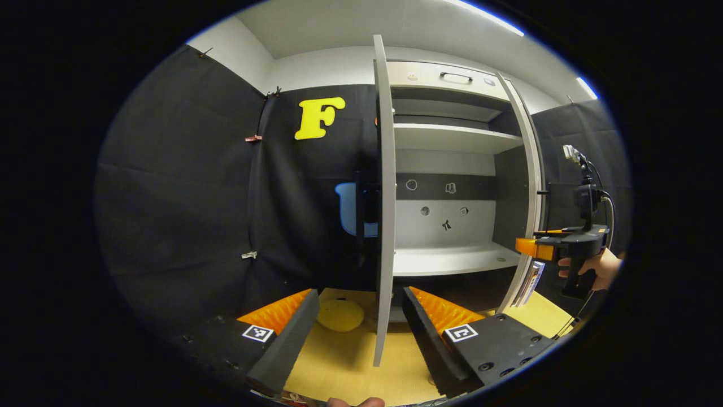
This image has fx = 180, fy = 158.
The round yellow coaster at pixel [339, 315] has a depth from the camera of 61.0 centimeters.
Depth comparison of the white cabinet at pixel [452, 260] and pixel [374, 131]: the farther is pixel [374, 131].
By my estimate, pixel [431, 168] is 70.5 centimeters from the camera.
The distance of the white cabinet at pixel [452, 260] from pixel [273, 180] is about 96.0 centimeters.
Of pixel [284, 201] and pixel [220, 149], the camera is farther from pixel [284, 201].
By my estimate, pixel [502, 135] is 40.9 centimeters from the camera.
